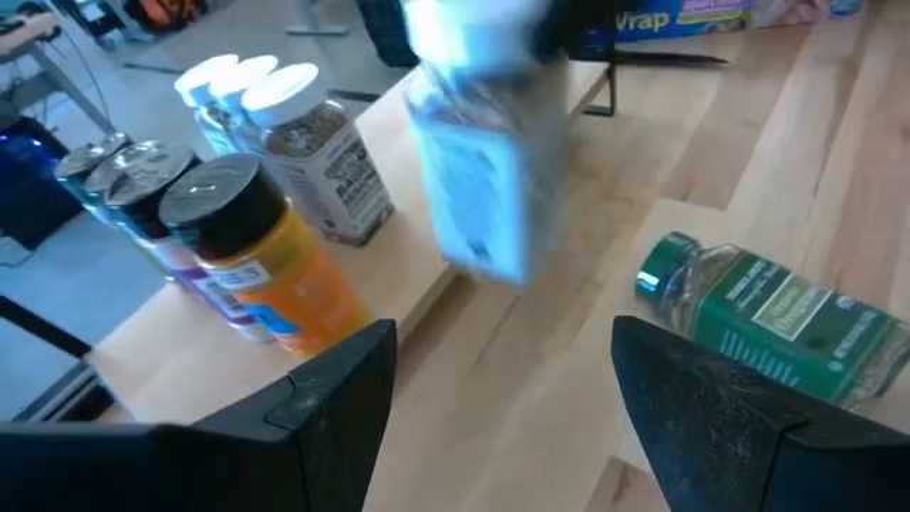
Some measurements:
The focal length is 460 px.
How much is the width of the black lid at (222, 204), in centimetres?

4.0 cm

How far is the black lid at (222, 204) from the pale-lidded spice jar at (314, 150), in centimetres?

8.9 cm

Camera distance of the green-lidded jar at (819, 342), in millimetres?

188 mm

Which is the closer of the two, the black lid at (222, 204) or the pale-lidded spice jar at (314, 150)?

The black lid

